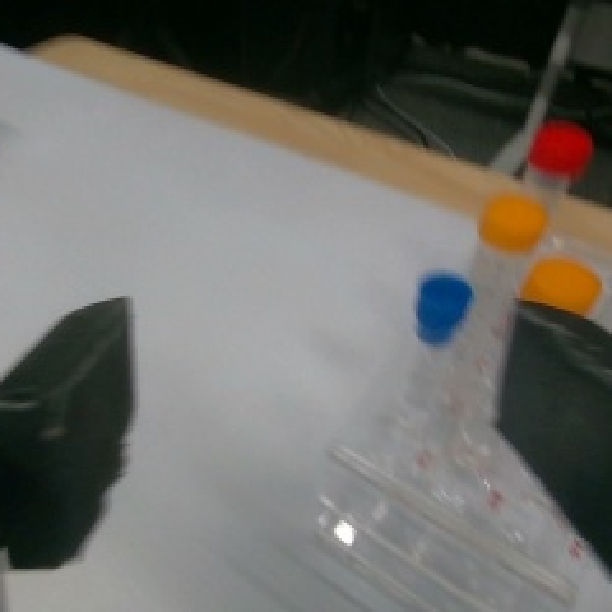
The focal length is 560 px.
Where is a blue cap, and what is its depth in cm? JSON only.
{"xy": [444, 299], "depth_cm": 16.5}
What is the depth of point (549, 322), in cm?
8.5
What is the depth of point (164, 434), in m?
0.266
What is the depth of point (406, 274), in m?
0.342
